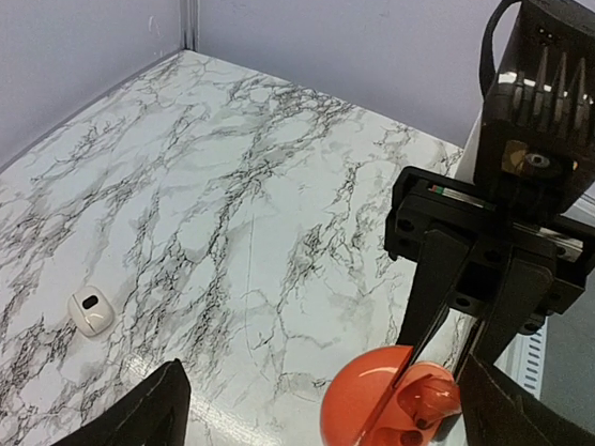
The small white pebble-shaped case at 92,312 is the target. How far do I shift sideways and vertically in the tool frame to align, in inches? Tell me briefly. Move the gripper 9.3 inches left and 5.9 inches down.
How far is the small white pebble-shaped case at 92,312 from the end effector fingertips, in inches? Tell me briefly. About 12.8 inches straight-line.
